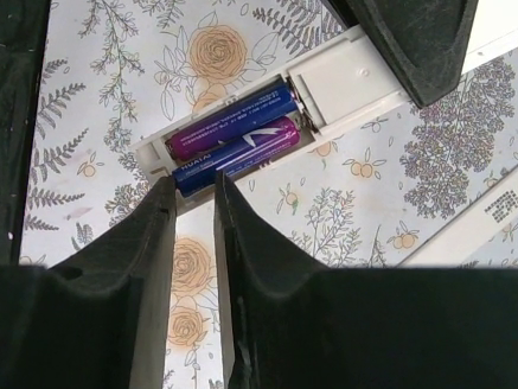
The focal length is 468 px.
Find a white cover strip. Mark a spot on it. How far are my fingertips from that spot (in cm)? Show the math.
Where the fingertips would meet: at (195, 186), depth ≈ 14.9 cm
White cover strip: at (490, 216), depth ≈ 33.9 cm
Ahead = object depth - fingertip depth = 33.9 - 14.9 = 19.0 cm
Right of the fingertips ≈ 21.5 cm
Down from the fingertips ≈ 4.7 cm
Straight-line distance = √(ahead² + right² + down²) = √(19.0² + 21.5² + 4.7²) = 29.1 cm
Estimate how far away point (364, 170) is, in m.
0.331
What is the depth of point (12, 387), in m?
0.030
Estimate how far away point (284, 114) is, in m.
0.151
